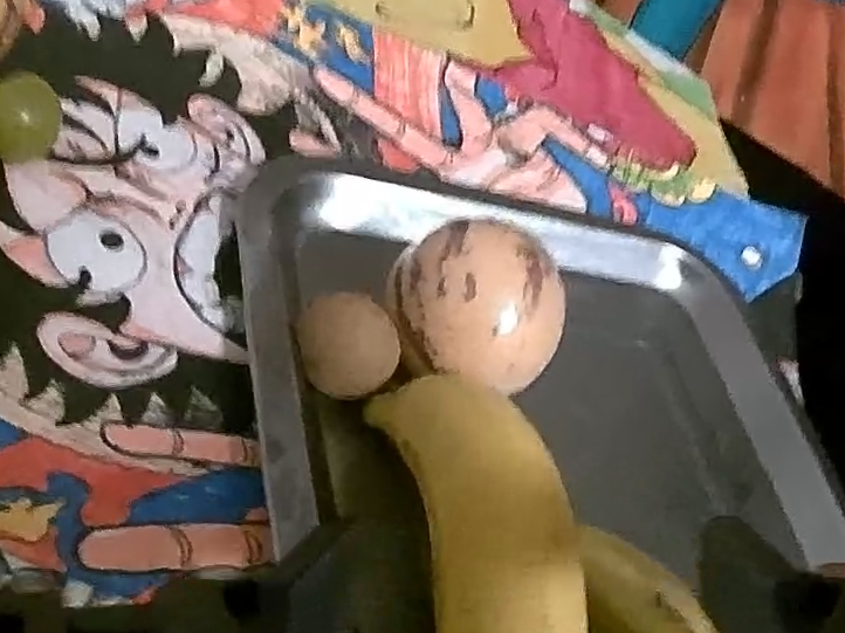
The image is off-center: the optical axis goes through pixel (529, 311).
Determine the 3D coordinates of the small tan ball in the camera frame, defined as x forward, y right, z down, and express them in centimeters.
(22.1, -4.7, 0.4)
Please provide the camera-relative position of the longer banana as an (x, y, z) triple in centimeters, using the convention x forward, y right, z down.
(17.6, -0.7, 5.0)
